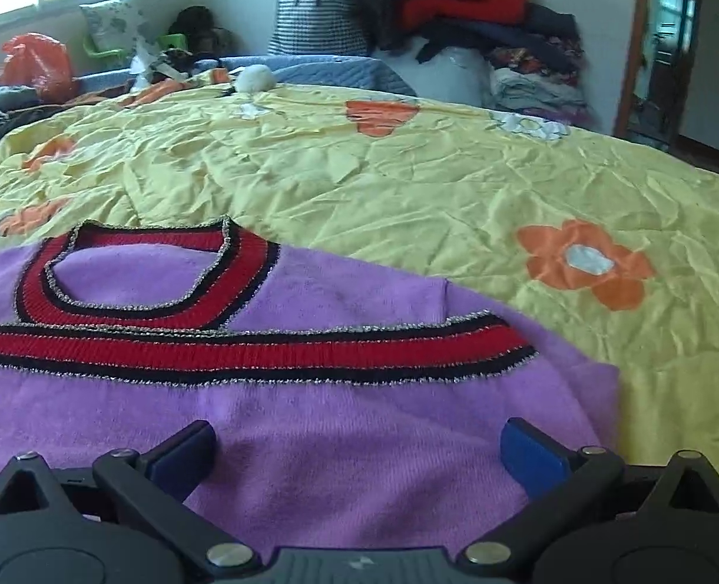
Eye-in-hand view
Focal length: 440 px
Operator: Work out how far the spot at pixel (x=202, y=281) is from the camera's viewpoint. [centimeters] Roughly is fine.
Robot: approx. 21cm
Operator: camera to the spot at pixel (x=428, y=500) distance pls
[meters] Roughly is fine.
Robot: approx. 0.12m
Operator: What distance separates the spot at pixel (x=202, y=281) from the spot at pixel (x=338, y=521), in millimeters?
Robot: approx. 138mm
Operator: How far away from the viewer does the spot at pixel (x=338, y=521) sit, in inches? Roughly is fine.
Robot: approx. 5in
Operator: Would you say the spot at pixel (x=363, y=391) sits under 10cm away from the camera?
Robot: no
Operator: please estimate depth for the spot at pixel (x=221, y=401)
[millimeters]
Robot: approx. 153mm
